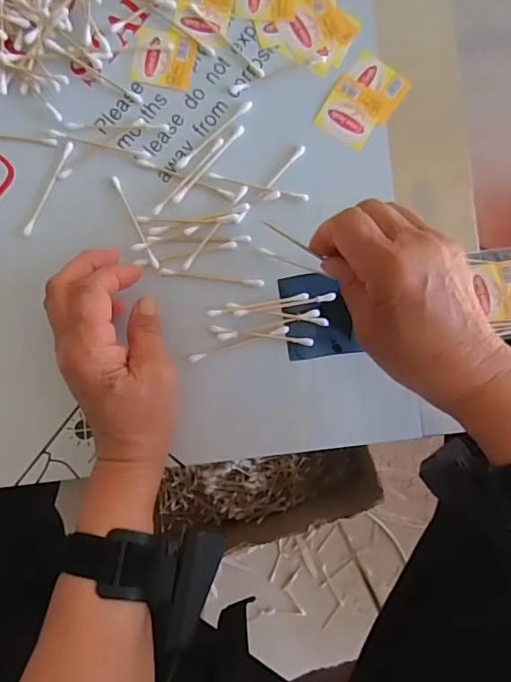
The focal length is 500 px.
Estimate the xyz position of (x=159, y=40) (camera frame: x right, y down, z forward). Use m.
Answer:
(-0.069, -0.215, 0.359)

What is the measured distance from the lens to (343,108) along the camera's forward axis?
0.361 m

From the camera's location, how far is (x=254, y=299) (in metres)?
0.356

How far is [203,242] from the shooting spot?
1.155 feet

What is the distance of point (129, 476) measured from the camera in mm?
294

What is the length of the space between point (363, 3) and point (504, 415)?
30.8cm

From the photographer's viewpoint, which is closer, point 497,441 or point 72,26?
point 497,441

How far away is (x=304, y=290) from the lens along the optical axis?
0.357 meters

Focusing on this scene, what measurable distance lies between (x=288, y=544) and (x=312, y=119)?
0.647 metres

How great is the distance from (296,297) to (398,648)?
25.0cm

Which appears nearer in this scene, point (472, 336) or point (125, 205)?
point (472, 336)

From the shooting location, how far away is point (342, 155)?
14.19 inches

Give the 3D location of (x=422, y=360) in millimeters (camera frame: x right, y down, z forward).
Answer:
(85, 10, 256)

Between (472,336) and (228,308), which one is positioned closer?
(472,336)

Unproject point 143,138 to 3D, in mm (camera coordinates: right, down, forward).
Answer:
(-80, -144, 358)

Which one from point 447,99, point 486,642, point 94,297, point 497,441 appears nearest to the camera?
point 497,441

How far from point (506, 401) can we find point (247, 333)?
0.172 metres

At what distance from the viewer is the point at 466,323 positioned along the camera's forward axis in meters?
0.256

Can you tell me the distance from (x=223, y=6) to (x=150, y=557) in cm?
37.7

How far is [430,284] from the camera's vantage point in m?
0.249

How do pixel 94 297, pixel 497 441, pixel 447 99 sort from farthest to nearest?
pixel 447 99, pixel 94 297, pixel 497 441

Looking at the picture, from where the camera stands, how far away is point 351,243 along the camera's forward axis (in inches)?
10.33

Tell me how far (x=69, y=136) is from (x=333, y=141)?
18.8 centimetres
